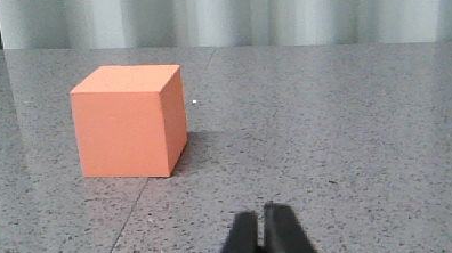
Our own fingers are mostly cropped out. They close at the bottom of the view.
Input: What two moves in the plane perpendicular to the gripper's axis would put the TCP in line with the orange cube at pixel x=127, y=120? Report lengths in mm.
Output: Move the gripper 88 millimetres to the left and 74 millimetres down.
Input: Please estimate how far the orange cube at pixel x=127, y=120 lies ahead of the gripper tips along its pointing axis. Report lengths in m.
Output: The orange cube at pixel x=127, y=120 is 0.242 metres ahead.
